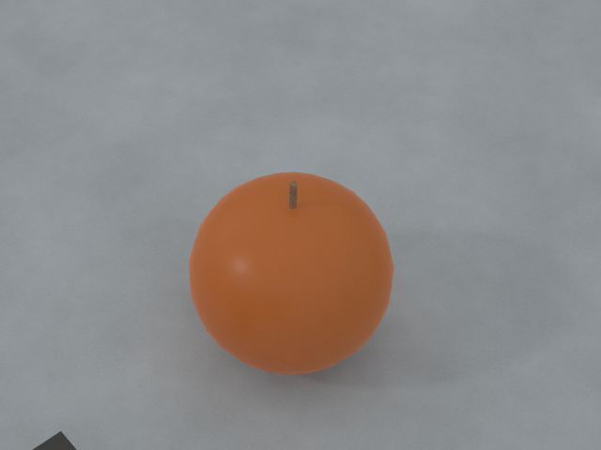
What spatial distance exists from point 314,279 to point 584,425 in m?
0.112

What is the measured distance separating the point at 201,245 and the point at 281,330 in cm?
4.1

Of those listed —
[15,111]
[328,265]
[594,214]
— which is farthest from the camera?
[15,111]

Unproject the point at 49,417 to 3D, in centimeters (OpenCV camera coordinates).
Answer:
(-8.7, 6.6, 35.9)

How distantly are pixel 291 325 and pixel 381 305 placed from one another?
0.035 m

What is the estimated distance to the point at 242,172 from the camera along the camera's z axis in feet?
1.464

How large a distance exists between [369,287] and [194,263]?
5.9 centimetres

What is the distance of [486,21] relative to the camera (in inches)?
20.76

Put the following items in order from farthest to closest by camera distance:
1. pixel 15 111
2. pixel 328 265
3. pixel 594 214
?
pixel 15 111, pixel 594 214, pixel 328 265

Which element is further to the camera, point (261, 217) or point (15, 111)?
point (15, 111)

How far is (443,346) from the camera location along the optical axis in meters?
0.384

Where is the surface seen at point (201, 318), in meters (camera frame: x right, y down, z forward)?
(-0.034, 0.032, 0.354)

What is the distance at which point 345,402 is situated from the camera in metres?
0.366

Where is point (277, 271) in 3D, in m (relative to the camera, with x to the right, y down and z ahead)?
(-0.007, 0.015, 0.330)

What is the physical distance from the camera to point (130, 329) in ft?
1.268

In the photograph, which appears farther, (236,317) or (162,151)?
(162,151)

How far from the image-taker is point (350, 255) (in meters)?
0.336

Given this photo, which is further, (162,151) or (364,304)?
(162,151)

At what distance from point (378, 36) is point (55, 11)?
163 millimetres

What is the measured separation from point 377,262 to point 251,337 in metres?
0.048

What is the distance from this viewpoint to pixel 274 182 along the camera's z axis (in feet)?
1.152

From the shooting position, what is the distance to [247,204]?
0.344 m

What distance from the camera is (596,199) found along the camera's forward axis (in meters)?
0.440
